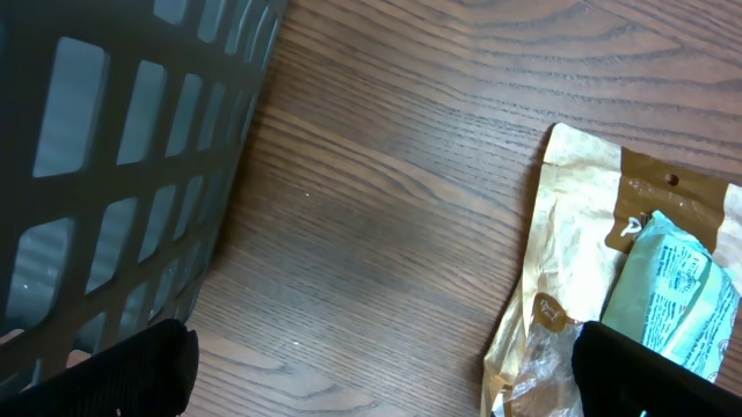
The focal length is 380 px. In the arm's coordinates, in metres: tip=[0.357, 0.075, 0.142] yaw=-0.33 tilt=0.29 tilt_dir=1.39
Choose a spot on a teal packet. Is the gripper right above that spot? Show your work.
Teal packet: at (674, 301)
Going straight down, the gripper lands at: (381, 224)
Error right in the picture ≈ 0.152 m
Error up in the picture ≈ -0.028 m
Picture right, in the arm's axes = (cos(yaw), sin(yaw)) = (cos(-0.33), sin(-0.33)) = (0.946, -0.324)
Picture up, in the arm's axes = (-sin(yaw), cos(yaw)) = (0.324, 0.946)
Move = error right * picture right + error up * picture up = 0.152 * (0.946, -0.324) + (-0.028) * (0.324, 0.946) = (0.135, -0.076) m
Goal = tip + move = (0.357, 0.075) + (0.135, -0.076) = (0.492, -0.001) m
Length of the move = sqrt(0.135^2 + (-0.076)^2) = 0.155 m
Lined up (within 0.02 m)? 0.155 >= 0.02, so no
